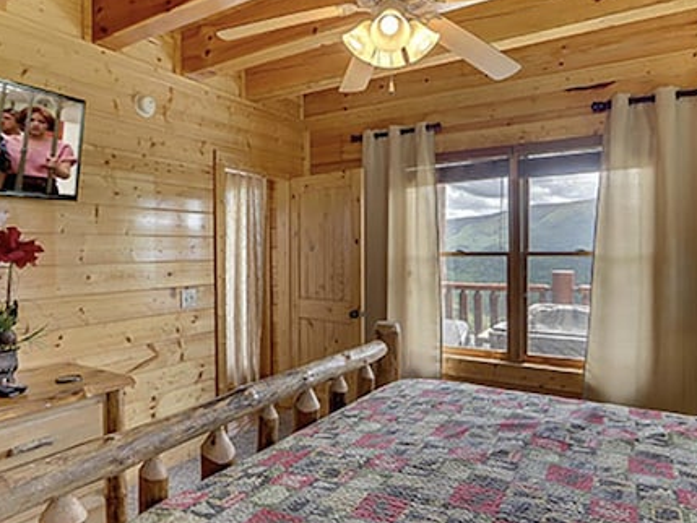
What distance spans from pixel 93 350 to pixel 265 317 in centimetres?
184

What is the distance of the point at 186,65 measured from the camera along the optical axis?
3.15 m

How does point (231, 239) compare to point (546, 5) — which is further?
point (231, 239)

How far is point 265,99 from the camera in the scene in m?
3.71

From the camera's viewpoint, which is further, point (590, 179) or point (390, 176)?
point (390, 176)

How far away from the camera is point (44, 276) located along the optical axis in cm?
256

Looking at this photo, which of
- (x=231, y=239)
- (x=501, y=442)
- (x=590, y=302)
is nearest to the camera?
(x=501, y=442)

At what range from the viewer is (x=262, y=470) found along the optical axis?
59.4 inches

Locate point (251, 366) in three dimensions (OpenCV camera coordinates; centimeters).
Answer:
(-91, 98, 482)

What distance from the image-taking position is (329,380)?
2153mm

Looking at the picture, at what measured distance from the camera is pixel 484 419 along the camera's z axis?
1.89 meters

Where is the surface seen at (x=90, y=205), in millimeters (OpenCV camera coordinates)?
(-1392, -309, 2746)

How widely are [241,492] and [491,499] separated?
66 cm

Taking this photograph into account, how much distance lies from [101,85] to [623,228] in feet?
10.1

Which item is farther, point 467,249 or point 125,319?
point 467,249

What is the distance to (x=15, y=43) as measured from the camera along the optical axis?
95.3 inches

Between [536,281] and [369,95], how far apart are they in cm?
188

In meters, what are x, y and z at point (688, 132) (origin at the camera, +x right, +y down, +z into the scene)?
(1.89, -0.72, 2.65)

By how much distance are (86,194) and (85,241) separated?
254 mm

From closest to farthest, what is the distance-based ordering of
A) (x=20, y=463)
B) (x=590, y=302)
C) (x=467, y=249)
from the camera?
1. (x=20, y=463)
2. (x=590, y=302)
3. (x=467, y=249)

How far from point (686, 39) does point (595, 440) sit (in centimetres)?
238

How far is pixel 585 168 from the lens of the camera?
3043 millimetres

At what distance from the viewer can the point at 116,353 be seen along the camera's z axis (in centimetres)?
289
